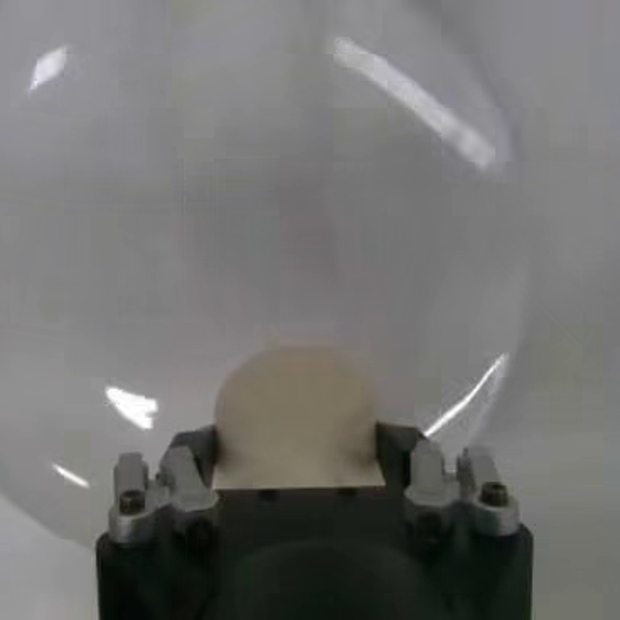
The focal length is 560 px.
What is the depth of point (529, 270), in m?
0.308
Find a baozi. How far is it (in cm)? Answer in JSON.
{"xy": [295, 416], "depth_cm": 22.0}
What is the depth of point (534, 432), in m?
0.315
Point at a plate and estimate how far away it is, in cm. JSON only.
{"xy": [80, 253], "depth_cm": 28.7}
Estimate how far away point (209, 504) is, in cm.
14.5
